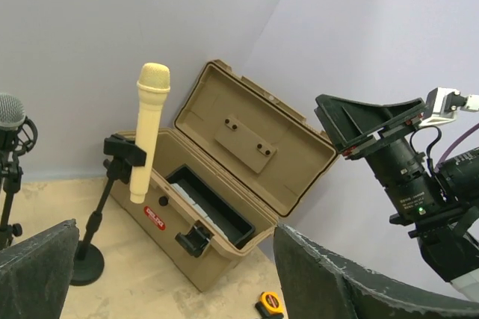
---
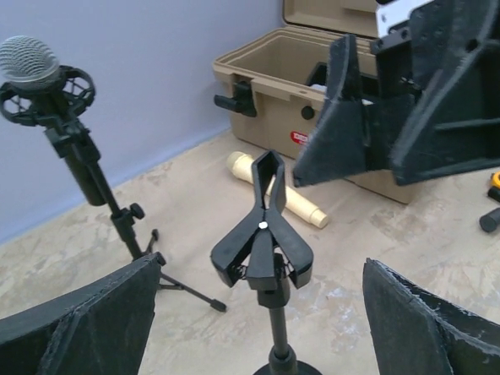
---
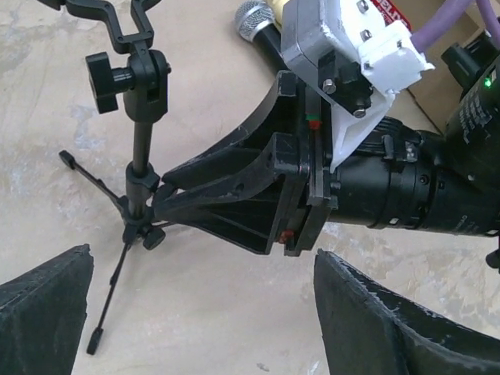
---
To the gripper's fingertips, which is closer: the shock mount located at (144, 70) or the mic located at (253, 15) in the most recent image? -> the shock mount
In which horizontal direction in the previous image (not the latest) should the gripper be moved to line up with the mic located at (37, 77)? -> left
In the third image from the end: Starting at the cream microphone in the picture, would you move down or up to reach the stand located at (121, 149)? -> down
